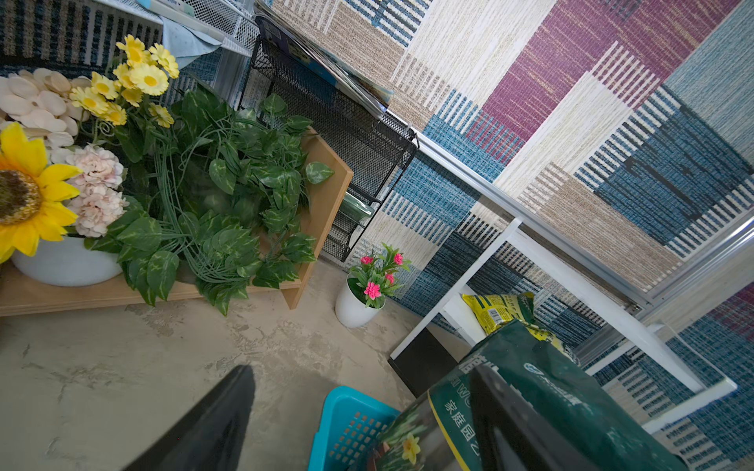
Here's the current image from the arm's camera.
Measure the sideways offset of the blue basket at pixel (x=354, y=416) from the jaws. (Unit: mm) 12 mm to the left, roughly.
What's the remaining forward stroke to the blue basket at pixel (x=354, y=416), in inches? Still 5.4 in.
